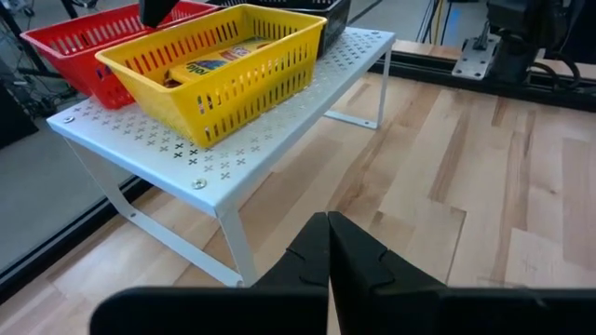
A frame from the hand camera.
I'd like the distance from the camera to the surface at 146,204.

Maybe 0.375 metres.

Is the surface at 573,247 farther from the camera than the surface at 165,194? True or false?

False

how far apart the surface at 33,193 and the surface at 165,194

~1.836 metres

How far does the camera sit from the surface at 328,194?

About 0.366 metres.

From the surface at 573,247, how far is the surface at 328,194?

About 0.248 metres.

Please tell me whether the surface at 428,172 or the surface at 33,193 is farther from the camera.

The more distant is the surface at 33,193.

